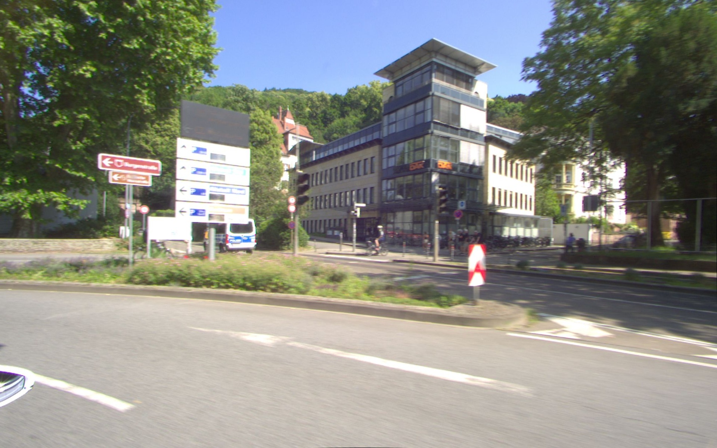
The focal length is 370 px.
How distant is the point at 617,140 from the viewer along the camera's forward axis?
20619 mm

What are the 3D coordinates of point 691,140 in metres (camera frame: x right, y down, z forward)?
(15.73, -4.13, 17.34)

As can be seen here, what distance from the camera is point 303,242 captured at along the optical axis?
2994cm

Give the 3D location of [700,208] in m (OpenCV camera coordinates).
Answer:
(17.27, -1.10, 18.52)

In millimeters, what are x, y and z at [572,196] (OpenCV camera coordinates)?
(29847, -4595, 51319)

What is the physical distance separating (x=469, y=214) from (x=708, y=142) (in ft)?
67.7

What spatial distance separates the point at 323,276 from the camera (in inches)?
407

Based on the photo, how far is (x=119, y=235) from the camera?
2707 centimetres

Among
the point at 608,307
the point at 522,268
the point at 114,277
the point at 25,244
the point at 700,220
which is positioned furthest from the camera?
the point at 25,244

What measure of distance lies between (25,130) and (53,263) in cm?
1667

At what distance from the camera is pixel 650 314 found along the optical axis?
7.20 m

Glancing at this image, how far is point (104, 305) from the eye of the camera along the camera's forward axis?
7.41 m

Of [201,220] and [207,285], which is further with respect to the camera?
[201,220]

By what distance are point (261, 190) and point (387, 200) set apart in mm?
12759

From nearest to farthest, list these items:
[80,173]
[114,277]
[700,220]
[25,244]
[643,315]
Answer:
[643,315] < [114,277] < [700,220] < [25,244] < [80,173]

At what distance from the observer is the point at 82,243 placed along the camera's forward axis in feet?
72.4

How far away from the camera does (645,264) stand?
17.8 metres

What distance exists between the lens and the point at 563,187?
51.0 m

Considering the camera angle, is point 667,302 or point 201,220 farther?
point 201,220

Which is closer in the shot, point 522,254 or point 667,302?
point 667,302

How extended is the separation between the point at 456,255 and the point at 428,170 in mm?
9918

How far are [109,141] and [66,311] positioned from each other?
2396 centimetres

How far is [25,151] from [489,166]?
123 ft
